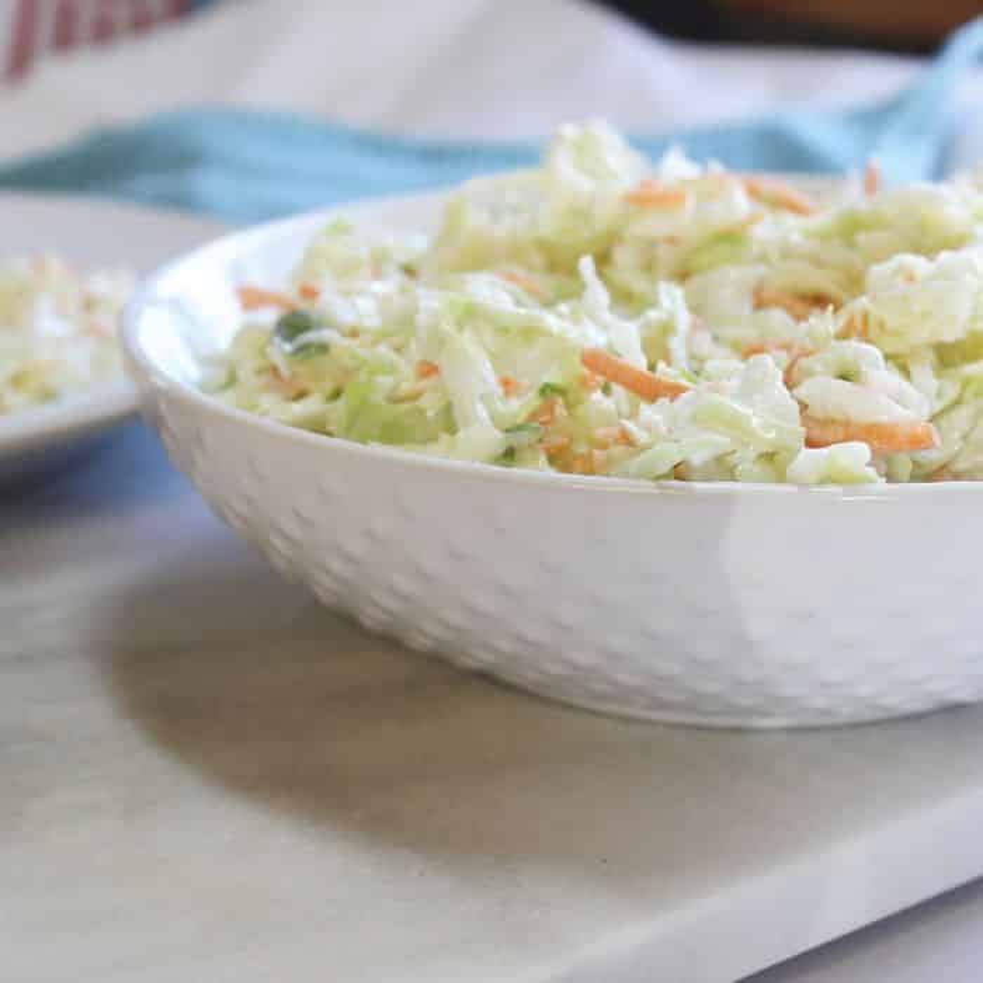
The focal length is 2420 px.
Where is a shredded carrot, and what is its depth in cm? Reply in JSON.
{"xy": [871, 434], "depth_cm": 42.1}
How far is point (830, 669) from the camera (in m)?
0.420
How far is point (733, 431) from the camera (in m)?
0.413
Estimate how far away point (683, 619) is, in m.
0.413
